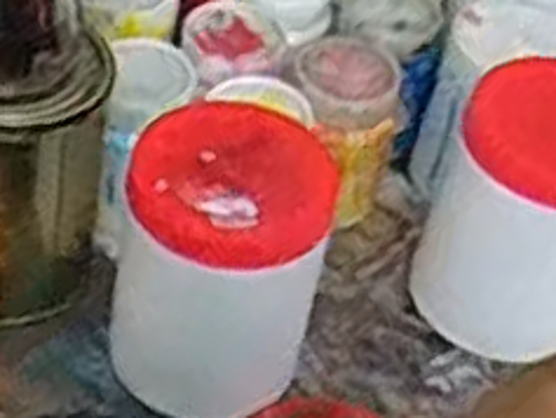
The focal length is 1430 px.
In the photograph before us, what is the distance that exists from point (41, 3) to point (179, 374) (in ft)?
0.67

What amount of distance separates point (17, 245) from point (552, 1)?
1.149 feet

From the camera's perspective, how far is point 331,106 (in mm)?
798

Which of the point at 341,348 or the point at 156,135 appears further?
the point at 341,348

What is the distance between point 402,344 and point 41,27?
27.9cm

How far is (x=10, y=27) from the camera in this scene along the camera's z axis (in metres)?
0.68

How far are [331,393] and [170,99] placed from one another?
185 mm

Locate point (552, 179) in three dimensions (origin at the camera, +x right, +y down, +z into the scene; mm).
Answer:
(134, -14, 720)

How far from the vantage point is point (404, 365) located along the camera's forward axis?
2.623ft

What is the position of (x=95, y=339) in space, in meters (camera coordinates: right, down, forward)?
(-0.100, 0.071, 0.777)

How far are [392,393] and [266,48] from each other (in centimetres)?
21.0

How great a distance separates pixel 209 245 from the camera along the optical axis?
665 millimetres

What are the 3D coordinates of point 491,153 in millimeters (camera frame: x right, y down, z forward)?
(106, -27, 730)

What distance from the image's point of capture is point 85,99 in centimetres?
71.5

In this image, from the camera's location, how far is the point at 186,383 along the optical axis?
73.9cm

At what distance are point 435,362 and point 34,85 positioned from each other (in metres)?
0.28

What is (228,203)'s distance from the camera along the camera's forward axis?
26.23 inches

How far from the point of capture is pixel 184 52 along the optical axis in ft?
2.69

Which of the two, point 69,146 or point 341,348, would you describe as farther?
point 341,348

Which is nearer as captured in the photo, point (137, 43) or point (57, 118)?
point (57, 118)

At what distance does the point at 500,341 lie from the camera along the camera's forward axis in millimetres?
822
